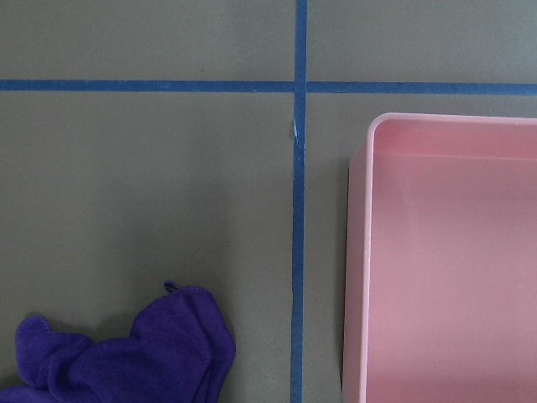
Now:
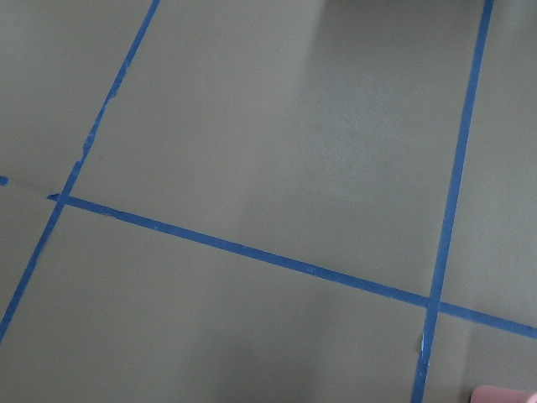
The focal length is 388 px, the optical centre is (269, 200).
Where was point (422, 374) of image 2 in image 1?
[300, 158]
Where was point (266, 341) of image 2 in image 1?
[139, 170]
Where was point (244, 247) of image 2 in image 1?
[89, 81]
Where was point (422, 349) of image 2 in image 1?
[296, 134]
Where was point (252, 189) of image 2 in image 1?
[78, 14]
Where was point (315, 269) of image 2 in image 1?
[171, 85]
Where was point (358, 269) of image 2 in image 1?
[216, 71]
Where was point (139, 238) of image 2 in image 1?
out of view
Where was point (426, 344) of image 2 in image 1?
[299, 128]
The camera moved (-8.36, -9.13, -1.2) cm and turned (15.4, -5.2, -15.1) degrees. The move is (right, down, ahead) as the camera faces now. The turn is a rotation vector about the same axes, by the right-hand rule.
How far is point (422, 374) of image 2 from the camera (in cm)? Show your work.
In image 1: (300, 158)
Lens distortion: small
With the camera's turn undone = (300, 158) rotated by (-15.4, 5.2, 15.1) degrees = (332, 277)
Parallax in y = 277 - 374 = -97 px
Pixels from centre = 277 - 200 = 77 px
Depth = (focal length * move down - pixels from centre * move ahead) / parallax = (388 * (-9.13) - 77 * (-1.2)) / (-97) = (-3542.44 - (-92.4)) / (-97) = -3450.04 / (-97) = 35.6 cm
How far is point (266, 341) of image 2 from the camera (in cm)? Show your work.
In image 1: (139, 170)
Lens distortion: small
With the camera's turn undone = (139, 170) rotated by (-15.4, 5.2, 15.1) degrees = (175, 246)
Parallax in y = 246 - 341 = -95 px
Pixels from centre = 246 - 200 = 46 px
Depth = (focal length * move down - pixels from centre * move ahead) / parallax = (388 * (-9.13) - 46 * (-1.2)) / (-95) = (-3542.44 - (-55.2)) / (-95) = -3487.24 / (-95) = 36.7 cm
